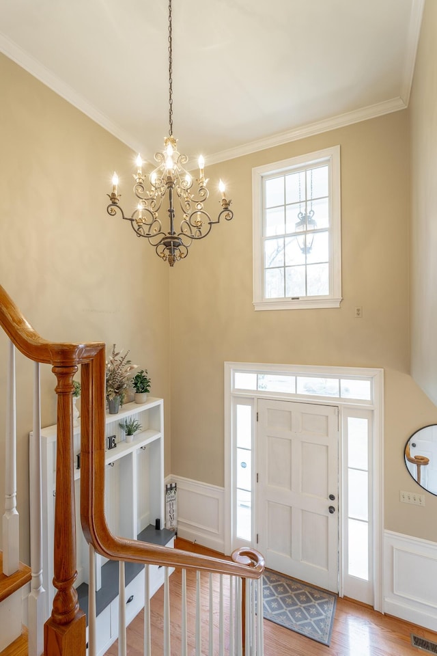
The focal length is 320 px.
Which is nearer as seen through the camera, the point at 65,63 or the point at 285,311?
the point at 65,63

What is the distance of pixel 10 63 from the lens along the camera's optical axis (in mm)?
2314

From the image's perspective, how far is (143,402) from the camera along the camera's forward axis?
331 centimetres

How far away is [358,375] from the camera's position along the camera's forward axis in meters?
3.06

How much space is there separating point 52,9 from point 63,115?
739mm

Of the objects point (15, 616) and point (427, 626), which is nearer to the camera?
point (15, 616)

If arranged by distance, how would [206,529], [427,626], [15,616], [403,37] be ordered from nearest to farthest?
[15,616] < [403,37] < [427,626] < [206,529]

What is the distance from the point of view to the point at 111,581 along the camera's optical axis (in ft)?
8.59

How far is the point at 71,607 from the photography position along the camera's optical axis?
810 mm

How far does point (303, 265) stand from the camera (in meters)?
3.41

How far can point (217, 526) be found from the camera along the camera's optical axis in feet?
12.3

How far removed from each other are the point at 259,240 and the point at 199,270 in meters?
0.83

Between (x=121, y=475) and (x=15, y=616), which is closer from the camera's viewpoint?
(x=15, y=616)

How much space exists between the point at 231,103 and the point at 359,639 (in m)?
4.83

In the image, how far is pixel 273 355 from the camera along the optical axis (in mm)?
3471

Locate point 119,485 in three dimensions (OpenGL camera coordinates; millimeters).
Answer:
(-974, -1542, -3119)

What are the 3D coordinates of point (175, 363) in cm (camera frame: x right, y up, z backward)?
(-54, -45, -406)

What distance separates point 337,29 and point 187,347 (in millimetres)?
3158

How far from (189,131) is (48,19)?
145 centimetres

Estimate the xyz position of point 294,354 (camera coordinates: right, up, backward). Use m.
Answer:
(0.81, -0.29, -3.37)

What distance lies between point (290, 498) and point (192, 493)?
1232 millimetres

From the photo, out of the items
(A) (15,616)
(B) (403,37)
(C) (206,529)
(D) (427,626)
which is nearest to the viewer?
(A) (15,616)

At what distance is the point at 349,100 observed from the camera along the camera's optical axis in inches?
114
